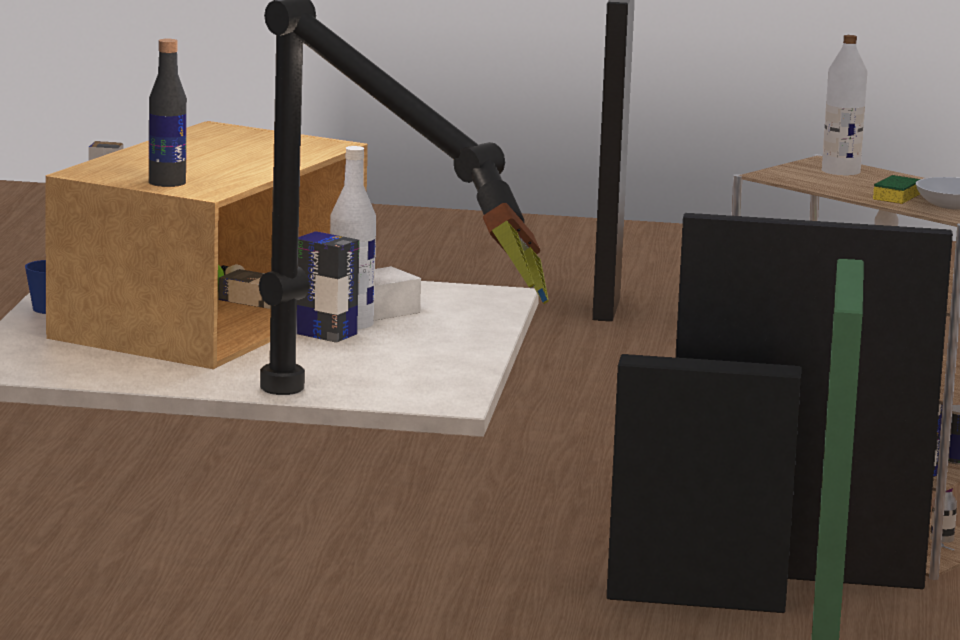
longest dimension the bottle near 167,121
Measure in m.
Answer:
0.23 meters.
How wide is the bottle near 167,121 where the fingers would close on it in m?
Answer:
0.06 meters.
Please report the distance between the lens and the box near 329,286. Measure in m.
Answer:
4.93 meters.
